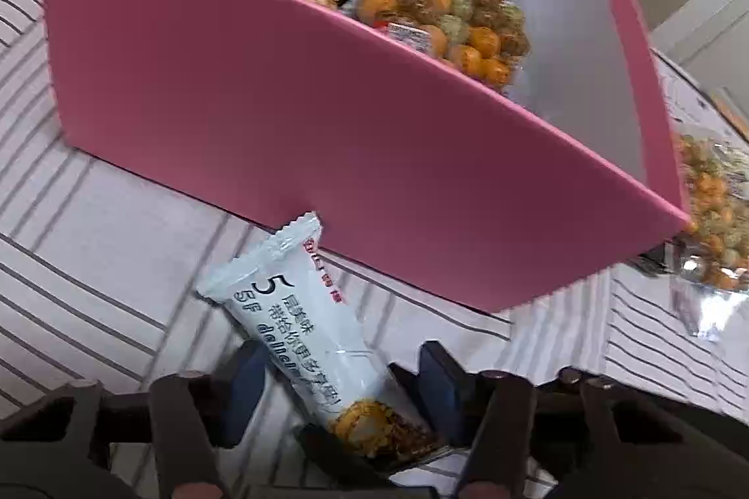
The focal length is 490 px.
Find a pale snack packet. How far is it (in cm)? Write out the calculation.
Location: (278, 290)
Opposite edges: (254, 249), (378, 456)
Size in pixels = √((378 - 254)² + (456 - 249)²) = 241 px
True size ≈ 7.4 cm
Distance from the camera = focal length × true size / size in pixels = 490 × 7.4 / 241 = 15.0 cm
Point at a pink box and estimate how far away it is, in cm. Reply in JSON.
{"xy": [194, 76], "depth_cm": 11.7}
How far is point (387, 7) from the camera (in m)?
0.200
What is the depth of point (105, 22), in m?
0.105
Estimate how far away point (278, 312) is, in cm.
14.3
